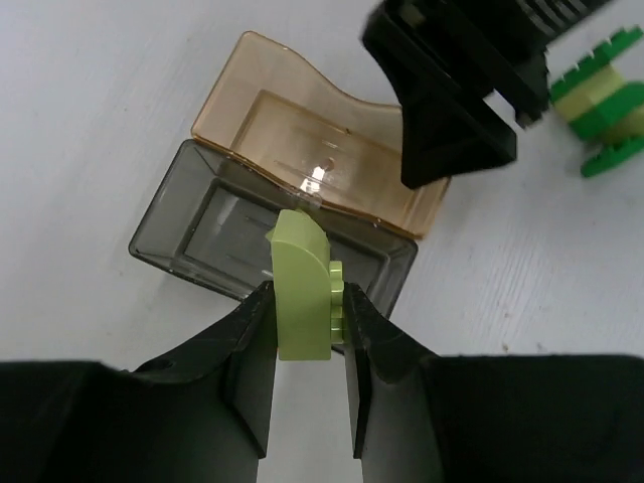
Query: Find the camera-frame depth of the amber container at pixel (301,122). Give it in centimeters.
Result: 31.1 centimeters
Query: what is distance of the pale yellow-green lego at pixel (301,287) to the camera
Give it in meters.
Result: 0.134 meters
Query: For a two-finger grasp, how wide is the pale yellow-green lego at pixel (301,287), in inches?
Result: 1.0 inches
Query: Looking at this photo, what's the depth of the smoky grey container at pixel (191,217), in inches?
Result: 11.7 inches
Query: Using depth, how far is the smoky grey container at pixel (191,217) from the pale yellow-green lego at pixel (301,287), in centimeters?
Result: 19.0 centimeters
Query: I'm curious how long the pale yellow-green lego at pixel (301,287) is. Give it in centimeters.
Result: 5.5 centimeters
